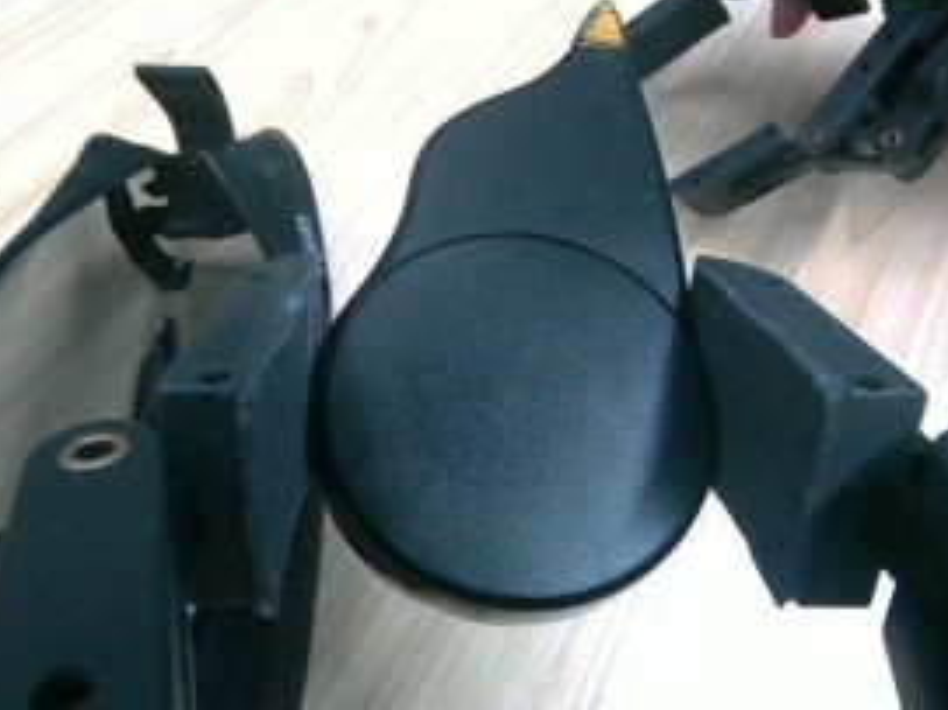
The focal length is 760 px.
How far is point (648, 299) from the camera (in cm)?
9.7
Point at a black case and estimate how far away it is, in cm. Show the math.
Position in the image: (515, 379)
Endpoints: (328, 353), (682, 287)
Size in the image = sqrt((682 - 328)^2 + (353 - 287)^2) = 360 px
Actual size: about 4.6 cm
Depth = focal length * actual size / size in the image = 760 * 4.6 / 360 = 9.7 cm
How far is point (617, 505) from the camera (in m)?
0.09
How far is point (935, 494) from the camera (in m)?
0.07
